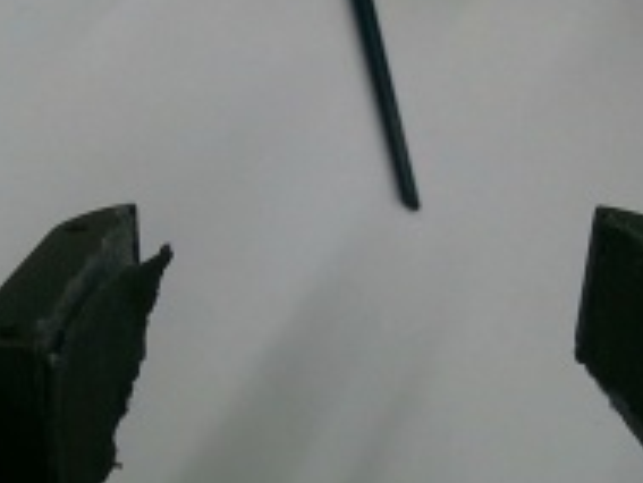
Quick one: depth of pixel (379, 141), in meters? 0.24
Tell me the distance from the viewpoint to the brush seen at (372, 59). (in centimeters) 25
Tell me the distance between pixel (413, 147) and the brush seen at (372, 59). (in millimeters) 36
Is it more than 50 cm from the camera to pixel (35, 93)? Nope.
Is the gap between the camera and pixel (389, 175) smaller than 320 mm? Yep.
